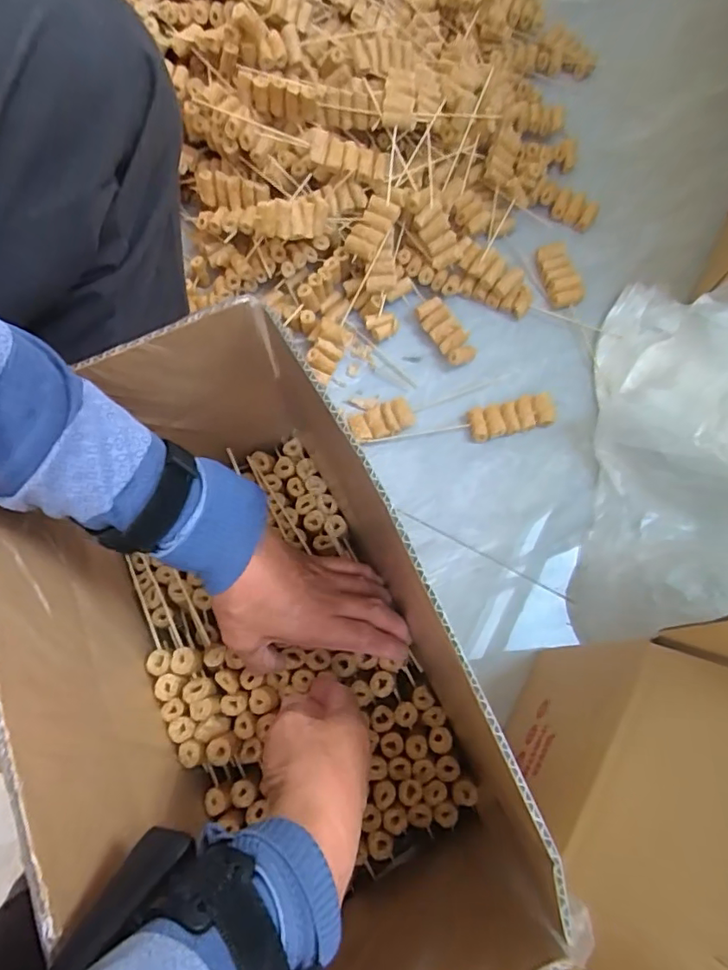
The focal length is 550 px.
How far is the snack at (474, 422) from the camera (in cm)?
65.7
